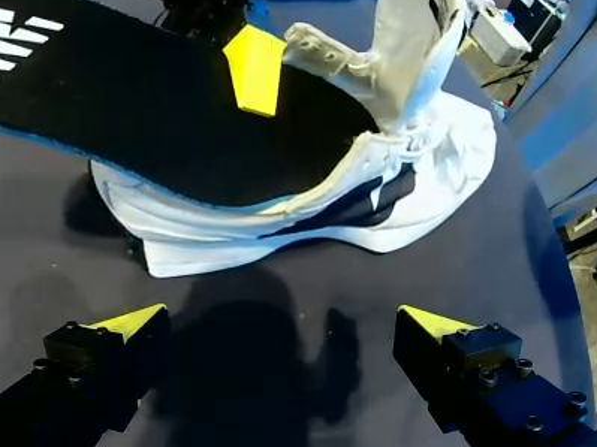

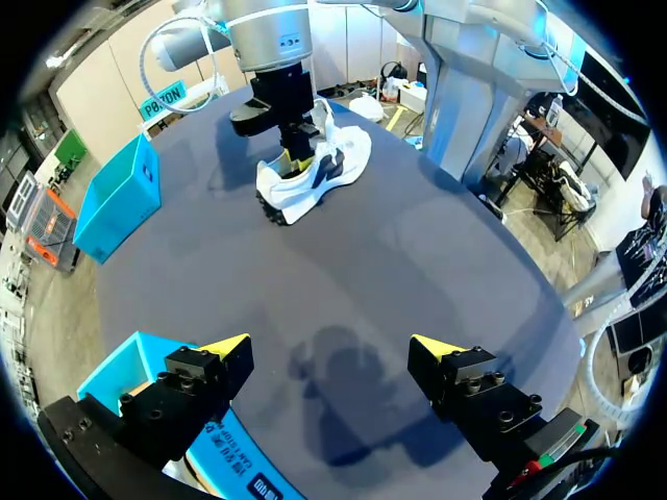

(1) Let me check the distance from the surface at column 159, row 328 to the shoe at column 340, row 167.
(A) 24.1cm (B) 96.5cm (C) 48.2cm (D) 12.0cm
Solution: C
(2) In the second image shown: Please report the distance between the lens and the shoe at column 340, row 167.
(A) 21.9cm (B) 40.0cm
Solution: B
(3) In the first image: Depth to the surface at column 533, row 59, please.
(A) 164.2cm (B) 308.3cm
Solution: A
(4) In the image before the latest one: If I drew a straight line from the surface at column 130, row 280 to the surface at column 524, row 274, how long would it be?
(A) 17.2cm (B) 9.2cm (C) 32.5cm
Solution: C
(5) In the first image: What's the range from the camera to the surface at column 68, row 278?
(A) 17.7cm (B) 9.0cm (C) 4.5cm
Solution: A
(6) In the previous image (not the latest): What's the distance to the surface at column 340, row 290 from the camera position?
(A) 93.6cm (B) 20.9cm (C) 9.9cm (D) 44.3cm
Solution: B
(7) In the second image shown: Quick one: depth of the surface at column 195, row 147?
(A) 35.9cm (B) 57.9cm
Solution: B
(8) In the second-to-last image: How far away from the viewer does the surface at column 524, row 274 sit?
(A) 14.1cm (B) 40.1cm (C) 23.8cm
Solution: C
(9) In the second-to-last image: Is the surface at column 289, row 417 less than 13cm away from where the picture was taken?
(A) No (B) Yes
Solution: A
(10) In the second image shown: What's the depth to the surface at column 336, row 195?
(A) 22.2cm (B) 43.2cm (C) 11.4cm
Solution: B
